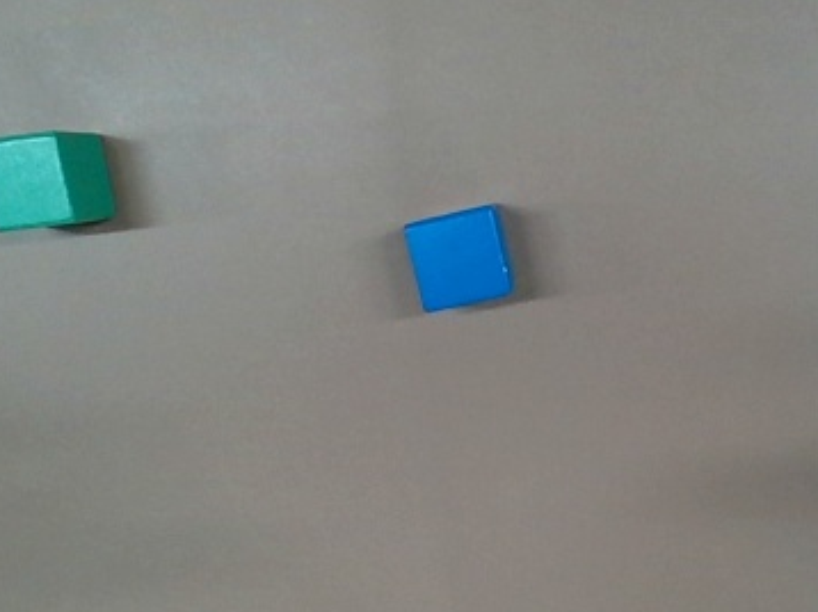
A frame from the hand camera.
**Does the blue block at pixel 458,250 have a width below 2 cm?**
no

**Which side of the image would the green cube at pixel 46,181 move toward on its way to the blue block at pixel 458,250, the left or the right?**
right

